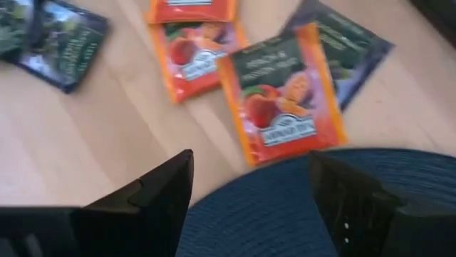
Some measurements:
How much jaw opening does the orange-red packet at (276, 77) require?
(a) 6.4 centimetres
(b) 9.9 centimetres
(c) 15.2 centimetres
a
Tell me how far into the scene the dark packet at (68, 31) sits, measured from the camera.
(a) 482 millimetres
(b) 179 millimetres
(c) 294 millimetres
b
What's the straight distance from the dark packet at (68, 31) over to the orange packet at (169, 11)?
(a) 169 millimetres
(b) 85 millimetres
b
